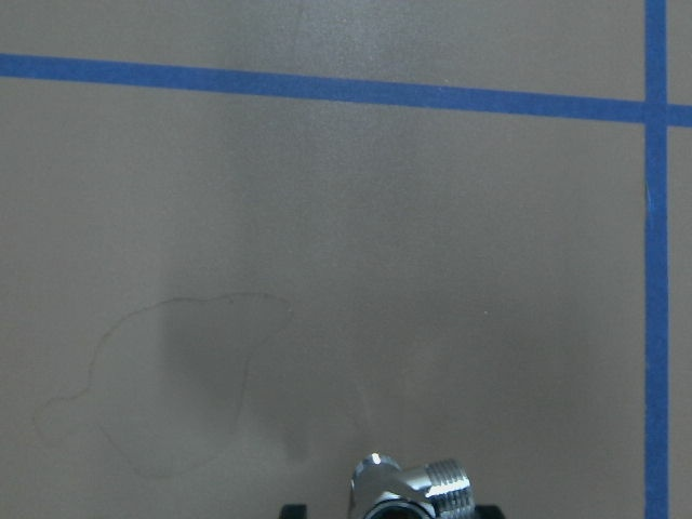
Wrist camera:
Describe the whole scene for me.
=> The view looks down on a plain grey-brown surface crossed by two strips of blue tape, with a faint, irregular curved outline on the left. A shiny metal fitting with a threaded end is at the bottom edge, between two dark tips that look like parts of a gripper.
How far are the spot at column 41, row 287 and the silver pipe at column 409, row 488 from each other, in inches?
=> 6.4 inches
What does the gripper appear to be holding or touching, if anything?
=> A shiny, threaded metal fitting, apparently
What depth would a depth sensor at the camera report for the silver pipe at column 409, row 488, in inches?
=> 6.3 inches
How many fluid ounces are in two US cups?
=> Two US cups equal 16 US fluid ounces.
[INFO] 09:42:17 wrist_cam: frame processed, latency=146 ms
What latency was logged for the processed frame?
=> 146 ms
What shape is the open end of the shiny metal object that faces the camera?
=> Round, like a ring
